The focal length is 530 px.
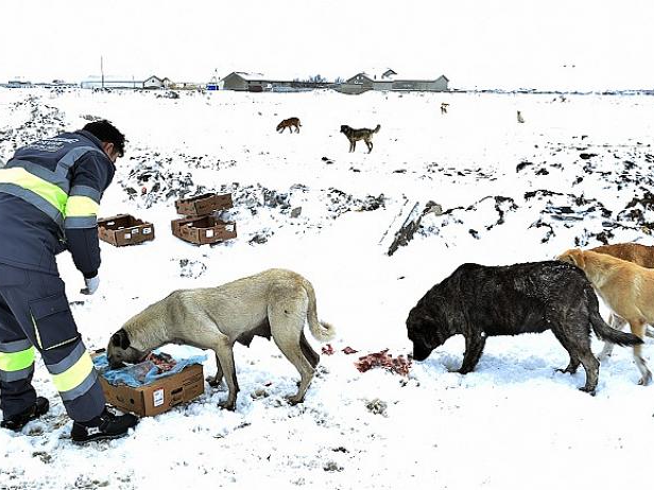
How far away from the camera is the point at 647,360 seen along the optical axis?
587 cm

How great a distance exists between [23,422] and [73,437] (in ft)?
1.93

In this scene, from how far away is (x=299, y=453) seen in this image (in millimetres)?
4362

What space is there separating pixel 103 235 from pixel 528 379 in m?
7.77

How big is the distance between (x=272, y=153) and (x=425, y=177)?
7064mm

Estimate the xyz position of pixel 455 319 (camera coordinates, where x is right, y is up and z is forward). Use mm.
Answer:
(1443, -840, 6005)

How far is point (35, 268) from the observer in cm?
385

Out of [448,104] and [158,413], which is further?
[448,104]

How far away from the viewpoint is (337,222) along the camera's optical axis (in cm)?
1048

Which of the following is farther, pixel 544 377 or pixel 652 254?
pixel 652 254

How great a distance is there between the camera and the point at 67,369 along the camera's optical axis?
4057 mm

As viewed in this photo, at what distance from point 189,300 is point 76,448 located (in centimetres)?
162

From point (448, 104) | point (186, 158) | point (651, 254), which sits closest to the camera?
point (651, 254)

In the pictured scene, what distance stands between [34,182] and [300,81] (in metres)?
69.6

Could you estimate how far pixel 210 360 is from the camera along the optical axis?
245 inches

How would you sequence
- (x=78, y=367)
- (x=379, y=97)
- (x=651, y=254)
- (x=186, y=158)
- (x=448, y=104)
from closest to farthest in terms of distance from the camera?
1. (x=78, y=367)
2. (x=651, y=254)
3. (x=186, y=158)
4. (x=448, y=104)
5. (x=379, y=97)

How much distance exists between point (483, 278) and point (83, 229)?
412cm

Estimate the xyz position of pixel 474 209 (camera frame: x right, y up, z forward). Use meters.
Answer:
(2.74, 0.66, 10.00)

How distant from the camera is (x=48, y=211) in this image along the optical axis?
396 cm

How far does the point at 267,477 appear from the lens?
4039 millimetres

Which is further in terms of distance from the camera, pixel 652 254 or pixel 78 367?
pixel 652 254

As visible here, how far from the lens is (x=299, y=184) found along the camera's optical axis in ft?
41.9

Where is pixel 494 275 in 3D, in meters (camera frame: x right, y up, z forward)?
(1.83, -0.33, 5.89)
